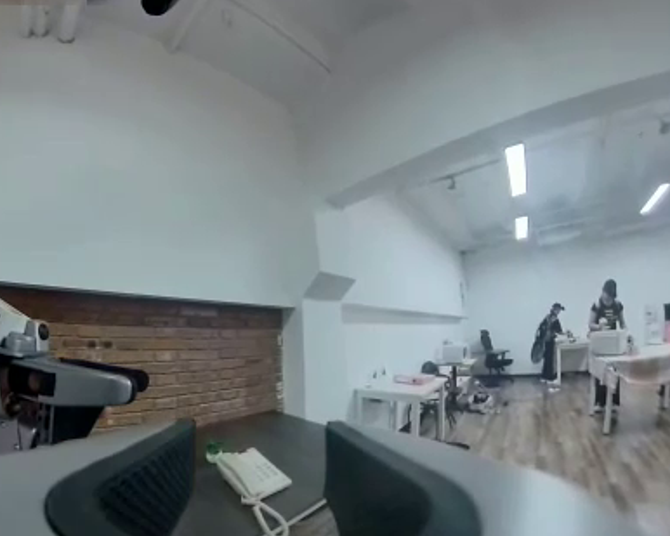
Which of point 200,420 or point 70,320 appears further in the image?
point 200,420

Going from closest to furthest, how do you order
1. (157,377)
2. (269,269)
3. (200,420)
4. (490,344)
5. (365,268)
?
(157,377), (200,420), (269,269), (365,268), (490,344)

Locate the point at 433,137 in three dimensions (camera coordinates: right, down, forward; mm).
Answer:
(551, -699, 1402)

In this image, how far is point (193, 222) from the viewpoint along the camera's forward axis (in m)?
1.172

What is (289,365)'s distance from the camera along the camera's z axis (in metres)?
1.603

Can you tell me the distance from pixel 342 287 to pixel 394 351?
61.11 inches

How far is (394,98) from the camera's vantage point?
1548 millimetres

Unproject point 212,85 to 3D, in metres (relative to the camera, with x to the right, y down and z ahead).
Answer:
(-0.746, -1.276, 1.491)

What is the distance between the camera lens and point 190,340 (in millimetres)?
1157

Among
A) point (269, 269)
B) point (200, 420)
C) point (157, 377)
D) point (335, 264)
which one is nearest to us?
point (157, 377)

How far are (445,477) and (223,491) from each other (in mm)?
879

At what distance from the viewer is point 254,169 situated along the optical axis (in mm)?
1604

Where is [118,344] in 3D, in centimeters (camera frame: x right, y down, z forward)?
(-93.6, 32.9, 86.4)

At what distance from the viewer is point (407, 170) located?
5.181ft

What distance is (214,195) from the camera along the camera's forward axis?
130.9 centimetres

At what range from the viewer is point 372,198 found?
2.953m

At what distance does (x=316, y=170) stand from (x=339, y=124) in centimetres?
36.7

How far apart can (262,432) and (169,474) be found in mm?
1298

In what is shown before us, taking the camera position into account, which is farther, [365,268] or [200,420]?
[365,268]

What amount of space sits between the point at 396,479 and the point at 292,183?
6.454 feet

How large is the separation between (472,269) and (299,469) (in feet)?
19.683

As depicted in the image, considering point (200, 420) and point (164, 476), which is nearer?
point (164, 476)

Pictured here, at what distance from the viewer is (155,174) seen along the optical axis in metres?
1.052
